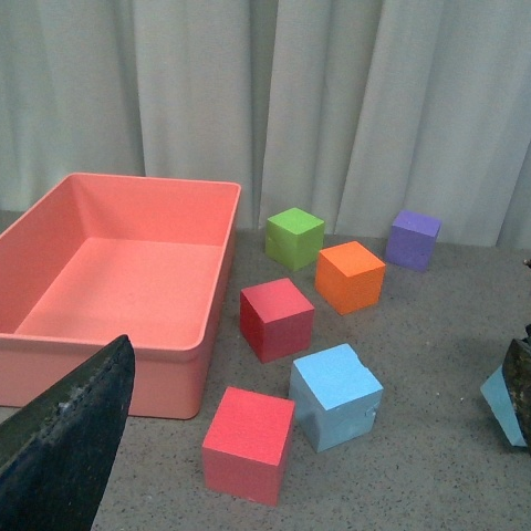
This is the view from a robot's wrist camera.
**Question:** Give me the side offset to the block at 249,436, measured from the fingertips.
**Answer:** Probably 2.9 centimetres to the left.

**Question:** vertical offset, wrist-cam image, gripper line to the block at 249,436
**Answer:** Looks like 20.4 centimetres down.

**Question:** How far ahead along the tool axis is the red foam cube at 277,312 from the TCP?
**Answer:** 29.2 centimetres or so.

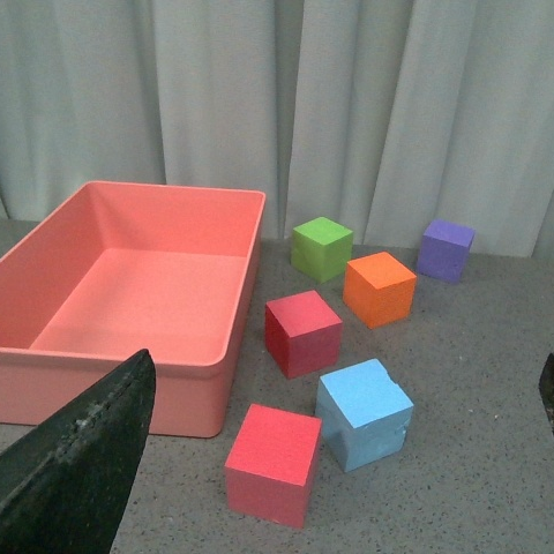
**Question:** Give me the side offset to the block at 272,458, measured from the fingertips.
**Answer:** Probably 3.1 centimetres to the left.

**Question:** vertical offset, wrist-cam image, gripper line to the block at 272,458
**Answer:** Looks like 20.5 centimetres down.

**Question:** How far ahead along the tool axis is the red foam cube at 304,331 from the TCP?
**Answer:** 28.4 centimetres or so.

